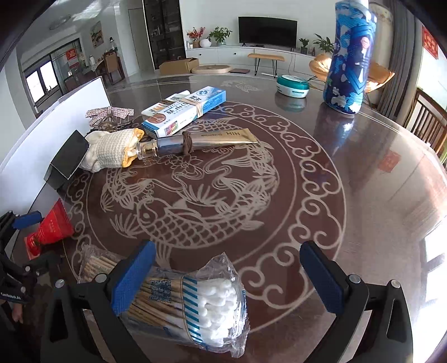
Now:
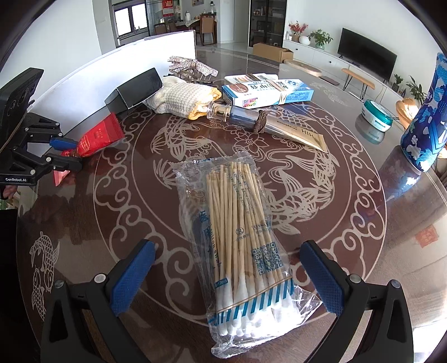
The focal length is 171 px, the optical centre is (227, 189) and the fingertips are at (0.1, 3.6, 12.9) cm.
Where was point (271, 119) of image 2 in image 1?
[196, 135]
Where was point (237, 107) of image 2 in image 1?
[161, 138]
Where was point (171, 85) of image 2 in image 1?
[97, 140]
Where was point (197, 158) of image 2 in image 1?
[146, 200]
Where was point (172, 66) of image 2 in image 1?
[91, 121]
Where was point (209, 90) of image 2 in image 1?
[131, 132]
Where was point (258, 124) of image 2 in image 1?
[186, 146]
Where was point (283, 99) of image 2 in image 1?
[200, 111]
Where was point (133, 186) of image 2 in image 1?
[104, 251]
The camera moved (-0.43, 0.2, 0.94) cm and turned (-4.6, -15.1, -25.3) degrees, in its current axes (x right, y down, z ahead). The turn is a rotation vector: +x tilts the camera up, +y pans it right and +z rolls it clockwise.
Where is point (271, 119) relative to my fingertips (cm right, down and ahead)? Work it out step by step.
Match in image 1: (196, 135)
Lens distortion: small
Corrected for the turn = (196, 135) rotated by (4.6, 15.1, 25.3) degrees = (270, 121)
Disparity in y = 121 - 119 = 2 px, too small to triangulate
Depth by eye ≈ 16.8 cm
Right of the camera ≈ 4.8 cm
Down from the camera ≈ -7.5 cm
From the fingertips = (right, down, depth) - fingertips = (4.8, -7.5, 16.8) - (0.1, 3.6, 12.9) = (4.7, -11.1, 3.9) cm
Between the fingers? no
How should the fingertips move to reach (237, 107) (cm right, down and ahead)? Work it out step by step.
Match in image 1: (161, 138)
Lens distortion: small
Corrected for the turn = (161, 138) rotated by (4.6, 15.1, 25.3) degrees = (236, 112)
Disparity in y = 112 - 107 = 5 px, too small to triangulate
Depth by eye ≈ 16.9 cm
Right of the camera ≈ 1.1 cm
Down from the camera ≈ -8.9 cm
From the fingertips = (right, down, depth) - fingertips = (1.1, -8.9, 16.9) - (0.1, 3.6, 12.9) = (1.0, -12.5, 4.0) cm
Between the fingers? no
